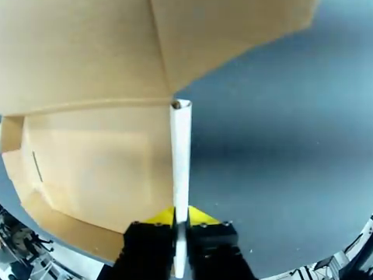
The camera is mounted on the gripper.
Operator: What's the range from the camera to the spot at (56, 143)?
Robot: 121 millimeters.
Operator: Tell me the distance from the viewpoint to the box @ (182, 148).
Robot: 79 millimeters.
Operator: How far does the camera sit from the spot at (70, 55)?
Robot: 96 millimeters.
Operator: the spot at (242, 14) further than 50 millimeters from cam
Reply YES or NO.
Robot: YES.
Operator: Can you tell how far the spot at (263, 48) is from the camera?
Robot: 106 millimeters.
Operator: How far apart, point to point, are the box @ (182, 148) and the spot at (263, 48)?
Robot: 105 millimeters.
